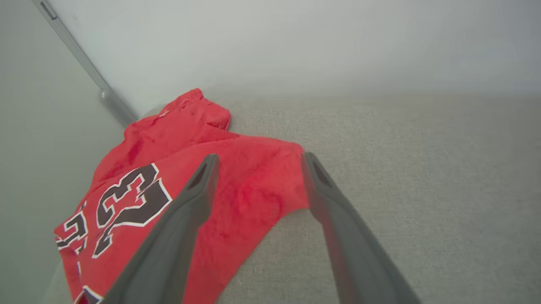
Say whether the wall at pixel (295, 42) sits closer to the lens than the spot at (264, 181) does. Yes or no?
No
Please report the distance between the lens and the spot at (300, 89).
I'd say 0.549 meters.
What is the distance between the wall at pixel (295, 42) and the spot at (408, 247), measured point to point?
~0.423 meters
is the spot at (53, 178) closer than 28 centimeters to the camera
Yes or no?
No
